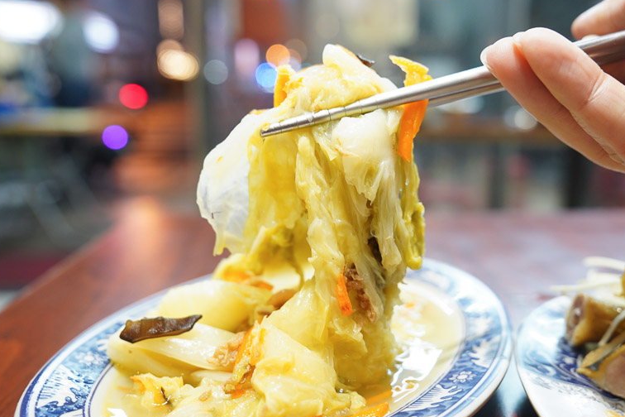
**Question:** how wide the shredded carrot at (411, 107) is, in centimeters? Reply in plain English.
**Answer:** My estimate is 0.9 cm.

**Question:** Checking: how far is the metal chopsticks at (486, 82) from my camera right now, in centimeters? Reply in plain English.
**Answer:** I'd say 24.5 cm.

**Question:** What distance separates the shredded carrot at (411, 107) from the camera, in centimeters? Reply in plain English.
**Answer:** Roughly 24.7 cm from the viewpoint.

